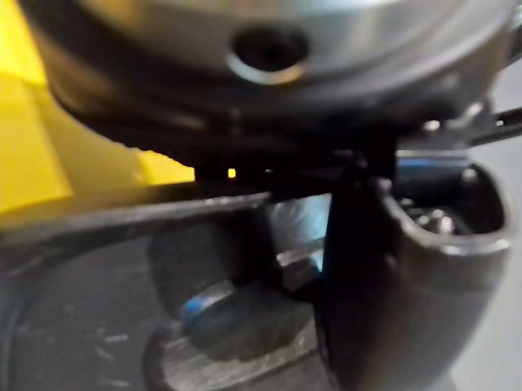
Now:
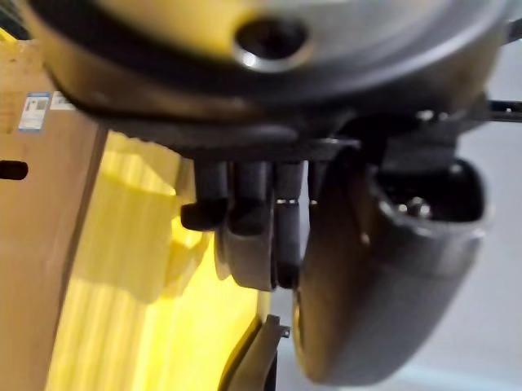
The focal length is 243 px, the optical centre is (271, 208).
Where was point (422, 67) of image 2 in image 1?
moved
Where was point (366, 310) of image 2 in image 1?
on the gripper
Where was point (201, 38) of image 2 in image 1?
moved
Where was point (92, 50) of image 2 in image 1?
on the gripper
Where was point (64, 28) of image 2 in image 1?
on the gripper
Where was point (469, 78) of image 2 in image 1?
on the gripper
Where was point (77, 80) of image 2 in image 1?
on the gripper
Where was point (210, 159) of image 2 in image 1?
on the gripper
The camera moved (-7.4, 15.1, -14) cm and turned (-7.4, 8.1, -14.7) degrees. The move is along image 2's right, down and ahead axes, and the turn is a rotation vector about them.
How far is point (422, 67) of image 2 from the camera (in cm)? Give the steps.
Match in image 1: it moved, so can't triangulate
Depth by eye ≈ 4.2 cm
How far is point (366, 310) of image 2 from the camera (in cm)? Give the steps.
Match in image 1: it moves with the camera, so can't triangulate
Depth by eye ≈ 5.9 cm
